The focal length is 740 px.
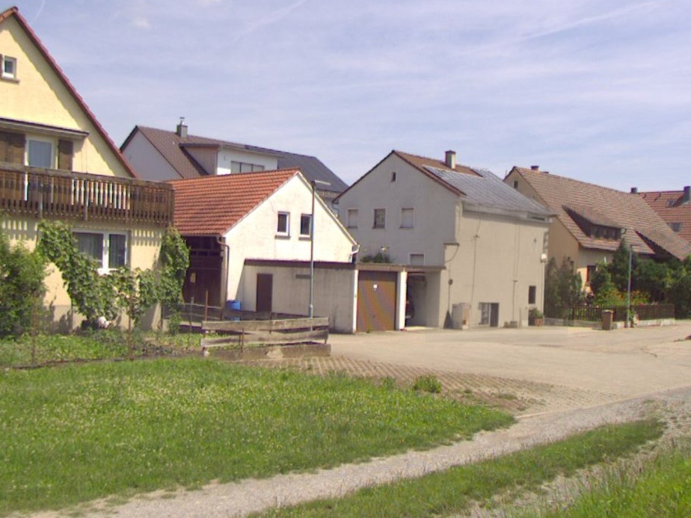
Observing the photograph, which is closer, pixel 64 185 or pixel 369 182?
pixel 64 185

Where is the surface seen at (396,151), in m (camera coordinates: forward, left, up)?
(45.42, -2.99, 6.20)

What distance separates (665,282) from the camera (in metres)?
51.0

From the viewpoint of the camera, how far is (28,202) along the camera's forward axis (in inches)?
770

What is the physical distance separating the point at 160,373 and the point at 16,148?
12277 mm

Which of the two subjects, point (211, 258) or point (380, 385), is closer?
point (380, 385)

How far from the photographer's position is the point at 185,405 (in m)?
9.42

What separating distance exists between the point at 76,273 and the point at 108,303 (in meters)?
1.27

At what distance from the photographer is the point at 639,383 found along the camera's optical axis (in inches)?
594

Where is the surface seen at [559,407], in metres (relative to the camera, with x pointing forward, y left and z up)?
(11.95, -3.28, -2.23)

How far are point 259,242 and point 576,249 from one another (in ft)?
103

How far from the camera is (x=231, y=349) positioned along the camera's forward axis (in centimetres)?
1613

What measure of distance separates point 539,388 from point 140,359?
24.5ft

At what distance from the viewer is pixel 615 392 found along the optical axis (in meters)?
13.8

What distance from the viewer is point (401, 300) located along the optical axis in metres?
29.2

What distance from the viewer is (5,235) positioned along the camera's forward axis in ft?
58.0

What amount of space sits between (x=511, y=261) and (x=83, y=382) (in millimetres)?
39710

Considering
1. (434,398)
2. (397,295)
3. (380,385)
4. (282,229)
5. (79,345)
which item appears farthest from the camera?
(282,229)

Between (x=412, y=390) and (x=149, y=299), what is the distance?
11764 mm

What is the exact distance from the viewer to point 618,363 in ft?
62.6

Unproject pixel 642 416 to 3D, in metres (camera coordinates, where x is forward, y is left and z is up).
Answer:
(11.23, -4.24, -2.20)

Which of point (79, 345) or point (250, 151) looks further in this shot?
point (250, 151)

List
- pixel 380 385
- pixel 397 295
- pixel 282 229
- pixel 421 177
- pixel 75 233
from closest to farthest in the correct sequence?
pixel 380 385
pixel 75 233
pixel 397 295
pixel 282 229
pixel 421 177
